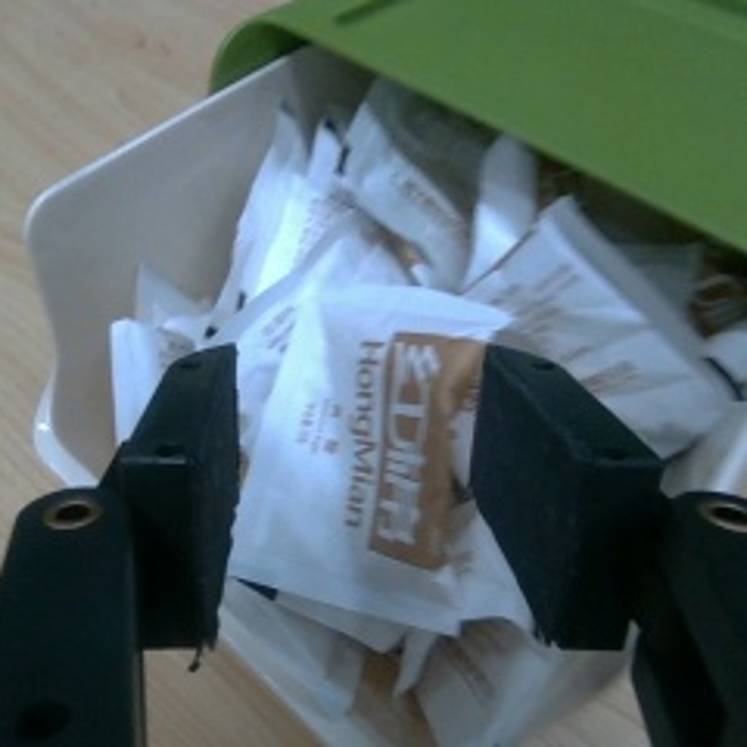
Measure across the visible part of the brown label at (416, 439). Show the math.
True span ~ 4.3 cm
Opposite edges: (396, 560), (434, 339)
Span in the image = sqrt((434 - 396)**2 + (560 - 339)**2) = 224 px
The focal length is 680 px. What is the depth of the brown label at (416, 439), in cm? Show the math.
Depth = focal length * true span / span in the image = 680 * 4.3 / 224 = 13.1 cm
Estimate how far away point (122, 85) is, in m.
0.382
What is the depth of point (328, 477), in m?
0.139
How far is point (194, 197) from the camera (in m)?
0.175
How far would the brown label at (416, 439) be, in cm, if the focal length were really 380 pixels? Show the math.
Depth = focal length * true span / span in the image = 380 * 4.3 / 224 = 7.3 cm
